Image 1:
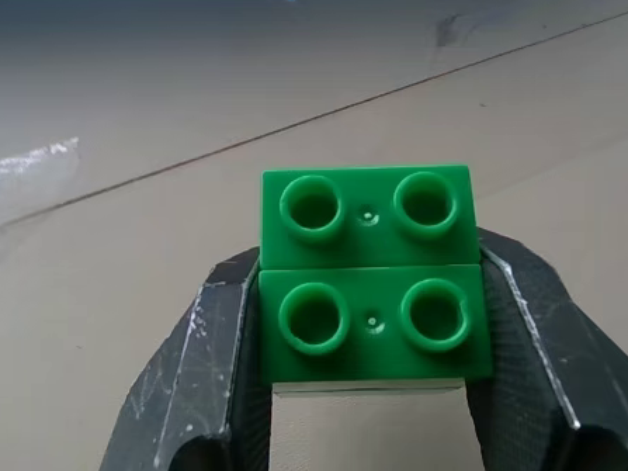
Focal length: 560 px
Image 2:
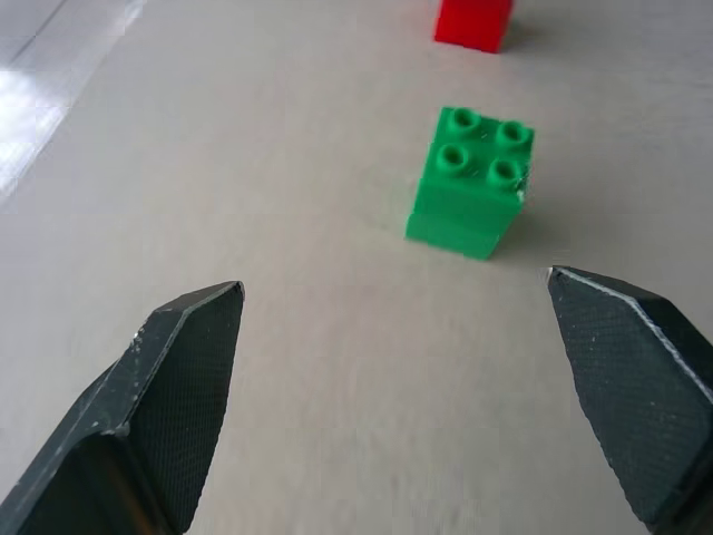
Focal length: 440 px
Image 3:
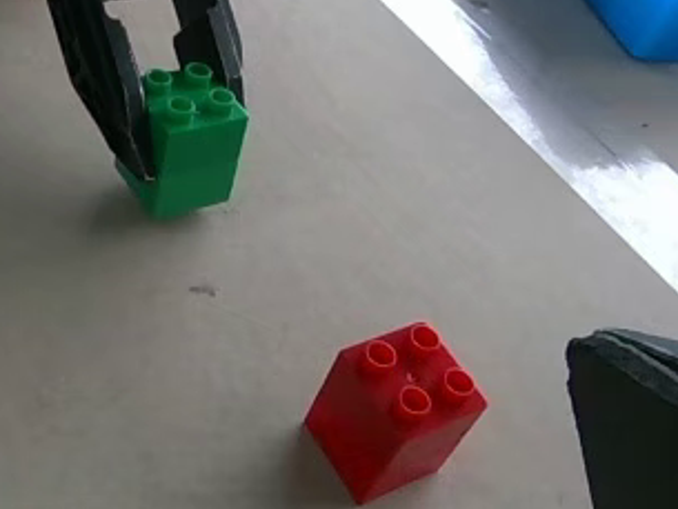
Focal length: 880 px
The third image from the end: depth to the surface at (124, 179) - 154 millimetres
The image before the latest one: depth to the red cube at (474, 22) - 194 millimetres
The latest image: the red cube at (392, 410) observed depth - 227 millimetres
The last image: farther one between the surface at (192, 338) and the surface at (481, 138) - The surface at (481, 138)
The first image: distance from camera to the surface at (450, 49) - 180 millimetres
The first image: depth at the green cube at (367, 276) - 82 millimetres
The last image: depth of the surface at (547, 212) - 368 millimetres
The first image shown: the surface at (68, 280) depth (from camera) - 139 millimetres
